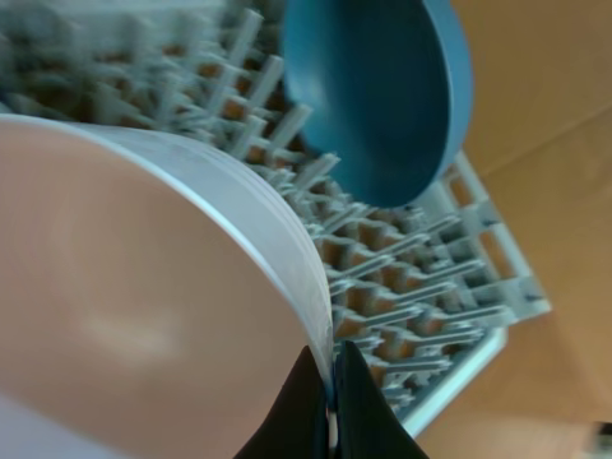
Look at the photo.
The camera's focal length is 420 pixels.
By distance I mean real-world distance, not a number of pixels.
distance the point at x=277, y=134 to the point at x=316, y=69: 9 centimeters
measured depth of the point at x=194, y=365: 15 centimeters
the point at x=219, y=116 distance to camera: 43 centimeters
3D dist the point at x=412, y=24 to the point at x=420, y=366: 33 centimeters
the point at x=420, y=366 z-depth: 44 centimeters
